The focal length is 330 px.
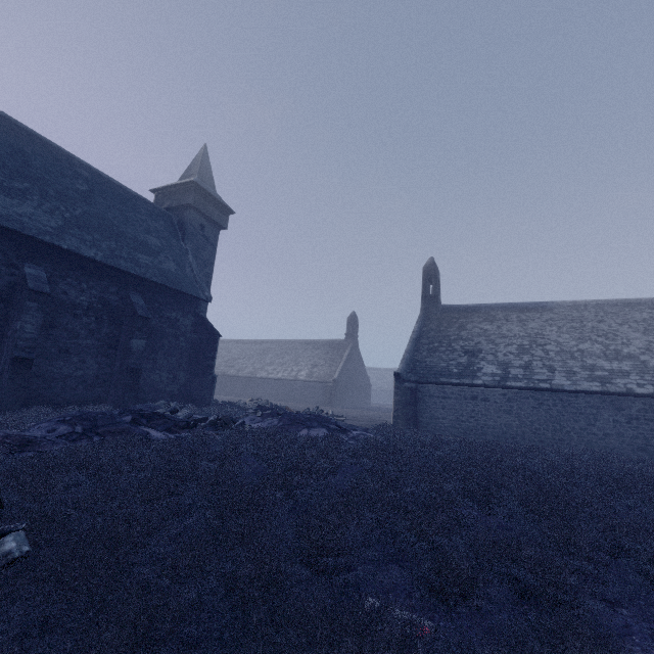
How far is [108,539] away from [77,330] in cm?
1452

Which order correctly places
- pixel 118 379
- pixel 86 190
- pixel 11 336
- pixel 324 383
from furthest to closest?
1. pixel 324 383
2. pixel 86 190
3. pixel 118 379
4. pixel 11 336

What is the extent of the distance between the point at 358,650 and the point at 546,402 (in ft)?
59.1

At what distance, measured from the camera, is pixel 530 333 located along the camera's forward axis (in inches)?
794

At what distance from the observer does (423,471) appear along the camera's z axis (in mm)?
7016

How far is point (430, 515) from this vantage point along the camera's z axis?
4.50 metres

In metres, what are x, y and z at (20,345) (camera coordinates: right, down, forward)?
(-11.14, 0.69, 11.91)

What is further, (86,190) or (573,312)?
(573,312)

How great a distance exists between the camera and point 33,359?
1211 cm

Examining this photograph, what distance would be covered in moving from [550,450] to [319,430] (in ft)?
28.7

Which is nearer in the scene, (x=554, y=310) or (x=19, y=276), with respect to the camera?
(x=19, y=276)

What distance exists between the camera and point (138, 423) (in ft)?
33.9

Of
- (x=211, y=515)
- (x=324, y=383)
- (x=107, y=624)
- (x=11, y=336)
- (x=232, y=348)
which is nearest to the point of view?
(x=107, y=624)

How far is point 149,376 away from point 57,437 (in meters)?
9.54

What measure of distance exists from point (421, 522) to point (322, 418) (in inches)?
441

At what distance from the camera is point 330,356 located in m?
43.5

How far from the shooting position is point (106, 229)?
666 inches

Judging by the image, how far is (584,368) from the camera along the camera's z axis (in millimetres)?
16781

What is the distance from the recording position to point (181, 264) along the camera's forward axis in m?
21.0

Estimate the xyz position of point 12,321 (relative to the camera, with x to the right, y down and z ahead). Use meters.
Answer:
(-11.73, -0.21, 12.20)

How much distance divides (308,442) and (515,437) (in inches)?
488

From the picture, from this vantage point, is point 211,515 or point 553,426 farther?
point 553,426

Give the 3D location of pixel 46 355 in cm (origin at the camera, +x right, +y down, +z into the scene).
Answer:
(-1155, 116, 1347)
